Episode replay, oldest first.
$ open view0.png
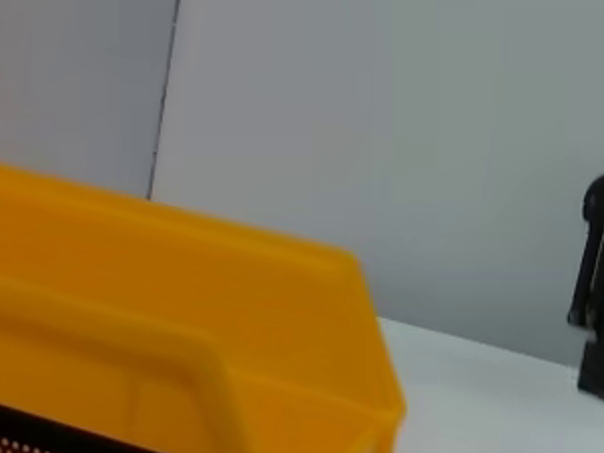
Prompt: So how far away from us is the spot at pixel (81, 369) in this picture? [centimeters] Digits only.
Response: 40.0

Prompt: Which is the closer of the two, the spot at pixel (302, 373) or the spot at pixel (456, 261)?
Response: spot at pixel (302, 373)

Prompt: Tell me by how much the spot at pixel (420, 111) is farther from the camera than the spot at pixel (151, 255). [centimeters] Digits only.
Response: 32.9

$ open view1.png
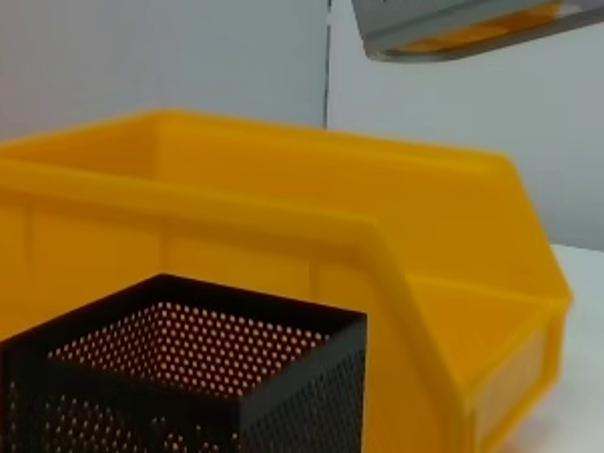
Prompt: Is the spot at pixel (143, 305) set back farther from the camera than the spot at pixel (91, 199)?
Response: no

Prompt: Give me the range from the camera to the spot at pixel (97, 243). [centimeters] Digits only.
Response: 47.0

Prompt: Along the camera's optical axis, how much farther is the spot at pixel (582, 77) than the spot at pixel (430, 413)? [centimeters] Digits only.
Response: 44.7

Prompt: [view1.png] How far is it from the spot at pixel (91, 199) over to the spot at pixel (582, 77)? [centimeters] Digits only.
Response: 50.2

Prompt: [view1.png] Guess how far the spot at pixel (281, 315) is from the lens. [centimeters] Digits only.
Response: 36.0

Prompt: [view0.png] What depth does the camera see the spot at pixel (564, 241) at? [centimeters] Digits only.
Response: 85.6

